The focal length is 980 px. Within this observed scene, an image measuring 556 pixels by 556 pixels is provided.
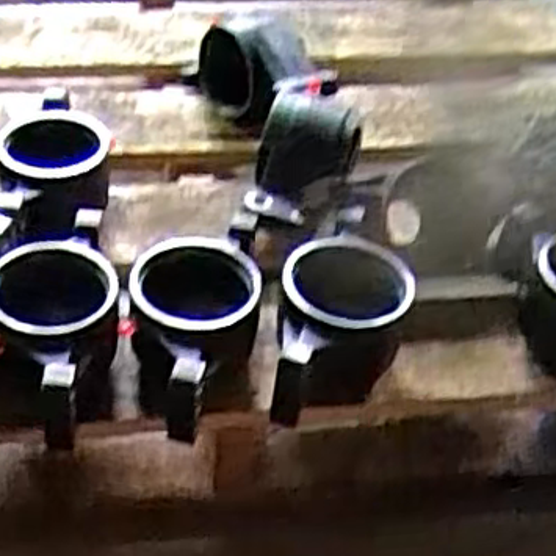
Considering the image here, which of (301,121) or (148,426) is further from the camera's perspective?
(301,121)

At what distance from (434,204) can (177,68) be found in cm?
45.1

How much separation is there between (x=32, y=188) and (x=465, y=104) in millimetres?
686

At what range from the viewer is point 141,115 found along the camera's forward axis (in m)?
1.251

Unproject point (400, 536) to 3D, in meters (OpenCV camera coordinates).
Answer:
(0.123, 0.262, 0.991)

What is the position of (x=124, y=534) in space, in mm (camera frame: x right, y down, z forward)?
(-145, 243, 904)

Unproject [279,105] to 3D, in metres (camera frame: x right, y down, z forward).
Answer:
(0.001, -0.193, 1.115)

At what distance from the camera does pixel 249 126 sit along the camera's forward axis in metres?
1.182

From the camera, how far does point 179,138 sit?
1239 millimetres

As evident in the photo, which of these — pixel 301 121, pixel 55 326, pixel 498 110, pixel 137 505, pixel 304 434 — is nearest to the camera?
pixel 55 326

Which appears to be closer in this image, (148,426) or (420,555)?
(148,426)

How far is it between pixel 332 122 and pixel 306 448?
13.89 inches

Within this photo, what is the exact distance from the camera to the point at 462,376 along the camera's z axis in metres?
0.948

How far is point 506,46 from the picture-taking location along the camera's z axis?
1.476 metres

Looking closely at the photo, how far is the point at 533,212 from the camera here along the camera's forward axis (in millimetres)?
978

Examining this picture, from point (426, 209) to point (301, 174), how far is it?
0.475 feet

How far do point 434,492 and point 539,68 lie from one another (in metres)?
0.755

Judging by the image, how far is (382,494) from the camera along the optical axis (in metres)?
1.011

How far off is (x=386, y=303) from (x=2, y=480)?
41.0 centimetres

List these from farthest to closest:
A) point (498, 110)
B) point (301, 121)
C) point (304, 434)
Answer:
point (498, 110)
point (301, 121)
point (304, 434)

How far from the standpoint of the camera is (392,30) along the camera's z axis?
1.630 meters

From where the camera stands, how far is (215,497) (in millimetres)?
935
